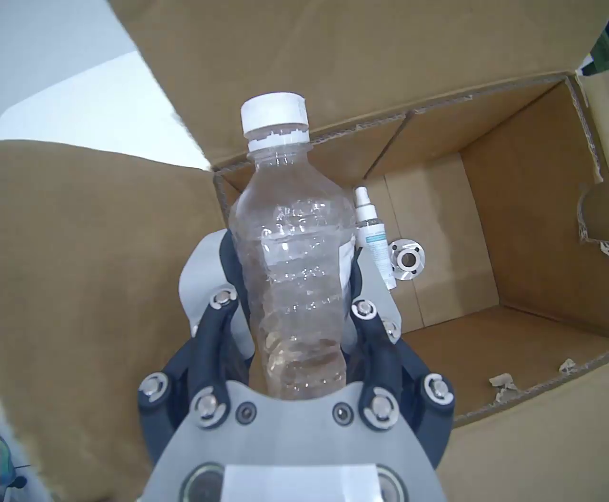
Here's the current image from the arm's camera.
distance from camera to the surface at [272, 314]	111mm
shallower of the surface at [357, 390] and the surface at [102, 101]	the surface at [357, 390]
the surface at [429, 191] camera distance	311mm
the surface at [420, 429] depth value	61mm
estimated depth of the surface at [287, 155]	105mm
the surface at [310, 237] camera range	95mm
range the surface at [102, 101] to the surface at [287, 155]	409mm
